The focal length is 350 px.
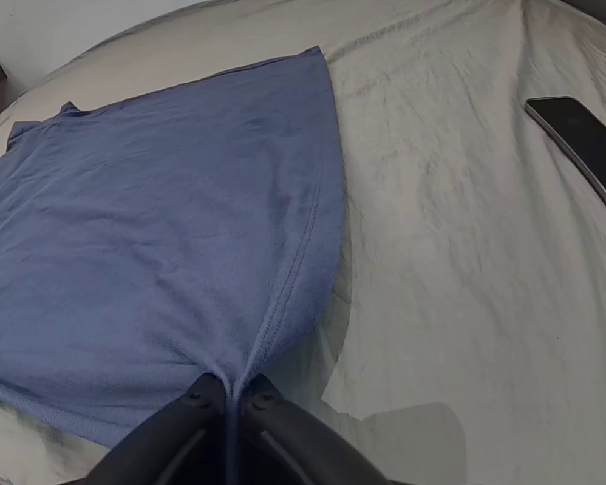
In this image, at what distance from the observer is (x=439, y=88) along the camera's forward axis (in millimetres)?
343

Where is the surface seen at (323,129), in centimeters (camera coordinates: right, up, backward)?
(2.1, 10.5, -31.4)

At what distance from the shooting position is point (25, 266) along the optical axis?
9.77 inches

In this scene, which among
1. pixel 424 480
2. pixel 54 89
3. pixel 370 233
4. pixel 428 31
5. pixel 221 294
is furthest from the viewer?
pixel 54 89

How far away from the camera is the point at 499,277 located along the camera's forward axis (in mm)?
191

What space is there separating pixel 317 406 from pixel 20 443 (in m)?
0.191

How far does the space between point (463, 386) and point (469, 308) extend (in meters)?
0.045

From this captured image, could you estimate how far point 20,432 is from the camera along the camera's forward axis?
15.1 centimetres

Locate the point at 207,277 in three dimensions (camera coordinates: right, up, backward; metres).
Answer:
(-0.061, -0.022, -0.214)

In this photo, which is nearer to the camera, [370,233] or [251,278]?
[251,278]

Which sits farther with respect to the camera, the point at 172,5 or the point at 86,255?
the point at 172,5

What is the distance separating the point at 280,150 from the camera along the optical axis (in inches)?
11.67

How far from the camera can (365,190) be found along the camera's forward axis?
0.257 meters

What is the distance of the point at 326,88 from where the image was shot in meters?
0.372

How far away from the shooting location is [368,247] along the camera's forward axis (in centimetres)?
22.2

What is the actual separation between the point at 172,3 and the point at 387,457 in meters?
1.552

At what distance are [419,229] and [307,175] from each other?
9.5cm

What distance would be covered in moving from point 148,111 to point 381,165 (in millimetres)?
354

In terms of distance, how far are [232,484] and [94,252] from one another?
234 millimetres

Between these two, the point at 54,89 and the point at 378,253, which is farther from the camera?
the point at 54,89

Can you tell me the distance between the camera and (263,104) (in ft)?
1.236

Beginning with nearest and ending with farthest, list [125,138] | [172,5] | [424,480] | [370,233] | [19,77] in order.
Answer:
1. [424,480]
2. [370,233]
3. [125,138]
4. [172,5]
5. [19,77]

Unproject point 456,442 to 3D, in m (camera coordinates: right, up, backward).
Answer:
(0.076, -0.092, -0.138)
